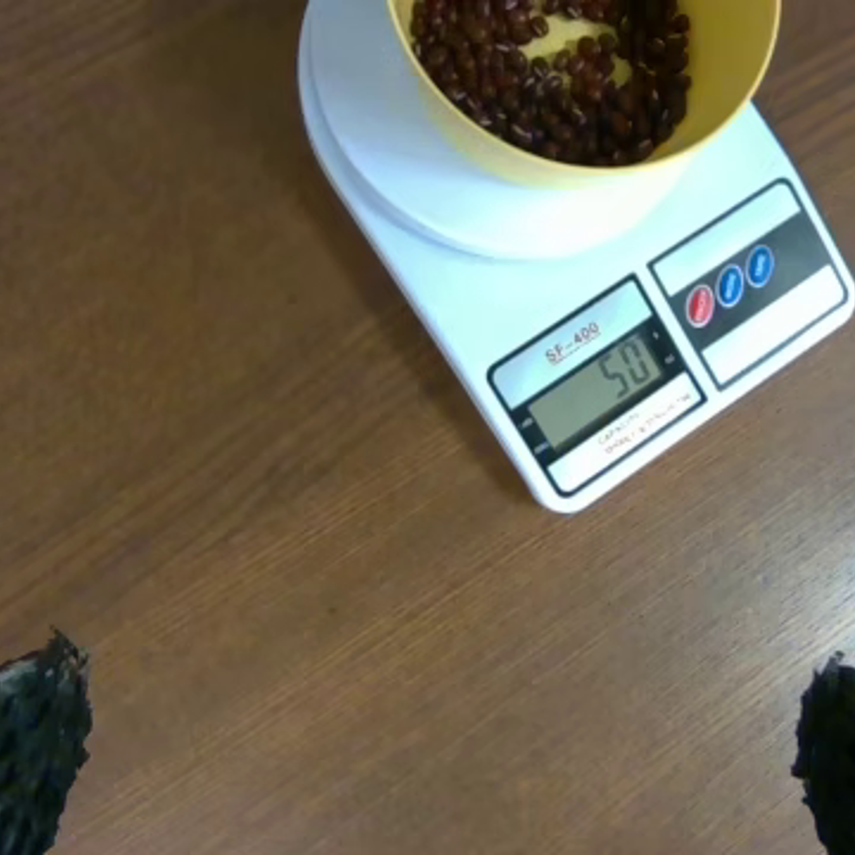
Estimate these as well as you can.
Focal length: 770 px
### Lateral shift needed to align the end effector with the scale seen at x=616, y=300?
Best guess: 5.8 centimetres to the right.

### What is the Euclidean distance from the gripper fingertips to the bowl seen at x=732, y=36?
23.0 centimetres in a straight line.

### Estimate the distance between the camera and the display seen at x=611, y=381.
That's 28.3 centimetres.

